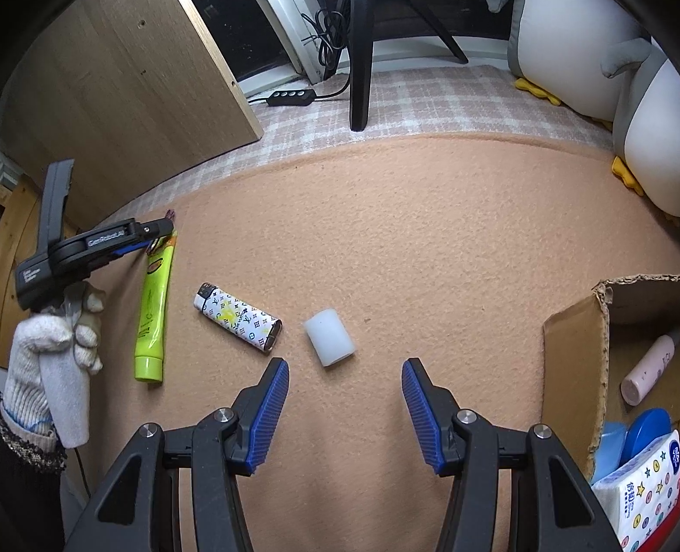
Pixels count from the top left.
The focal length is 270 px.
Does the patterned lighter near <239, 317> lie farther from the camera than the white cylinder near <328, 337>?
yes
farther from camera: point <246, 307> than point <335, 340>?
yes
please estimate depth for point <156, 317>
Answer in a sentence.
It's about 19.9 centimetres away.
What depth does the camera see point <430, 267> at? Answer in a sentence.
The depth is 15.6 centimetres.
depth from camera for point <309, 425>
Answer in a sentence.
I'd estimate 14.3 centimetres.
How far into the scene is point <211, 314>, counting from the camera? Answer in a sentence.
I'd say 18.2 centimetres.
